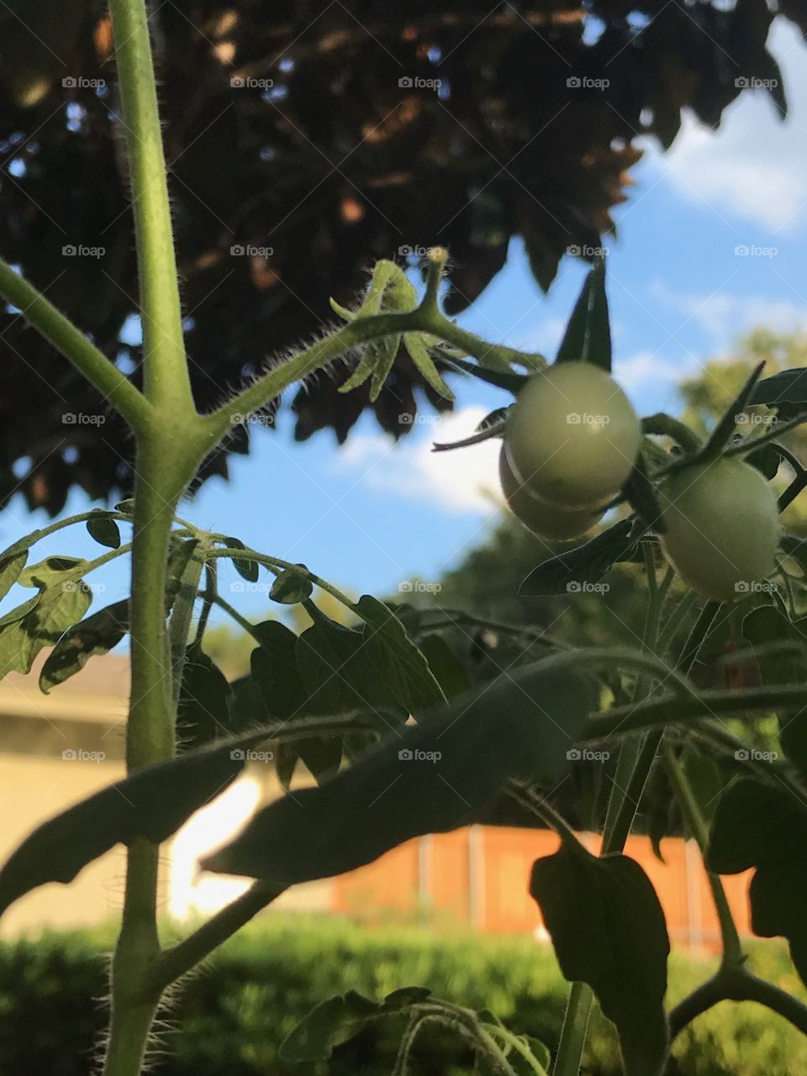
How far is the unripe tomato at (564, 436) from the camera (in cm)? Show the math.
Edges: (572, 362), (572, 511)
Real span ≈ 3.2 cm
Apparent span = 511 - 362 = 149 px
Focal length ≈ 980 px
Distance from the camera = focal length · real span / apparent span = 980 · 3.2 / 149 = 21.0 cm
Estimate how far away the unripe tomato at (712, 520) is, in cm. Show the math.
Edges: (722, 457), (721, 600)
Real span ≈ 3.2 cm
Apparent span = √((722 - 721)² + (600 - 457)²) = 143 px
Distance from the camera = focal length · real span / apparent span = 980 · 3.2 / 143 = 21.9 cm
